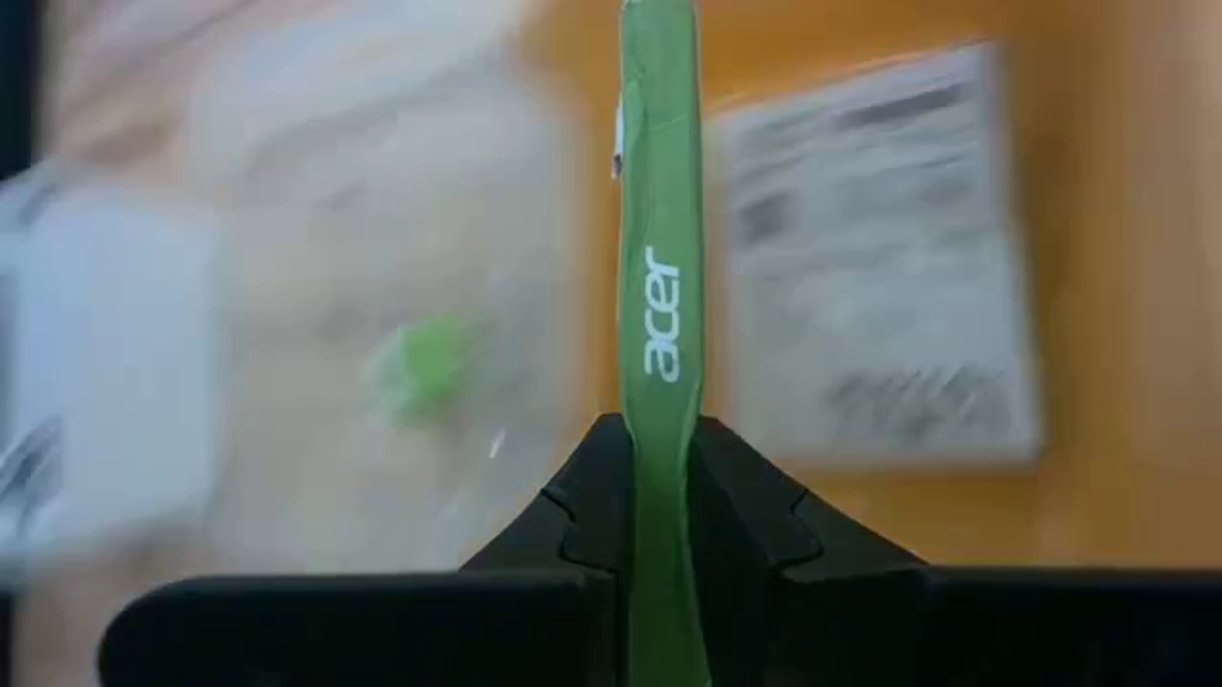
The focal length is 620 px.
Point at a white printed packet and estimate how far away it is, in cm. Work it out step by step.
Position in the image: (884, 365)
Endpoints: (849, 79), (890, 463)
Apparent size = sqrt((890 - 849)^2 + (463 - 79)^2) = 386 px
Real size ≈ 12.5 cm
Distance from the camera = focal length * real size / apparent size = 620 * 12.5 / 386 = 20.1 cm
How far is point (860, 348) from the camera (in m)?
0.193
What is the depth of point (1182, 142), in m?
0.164
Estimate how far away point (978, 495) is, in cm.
17.7
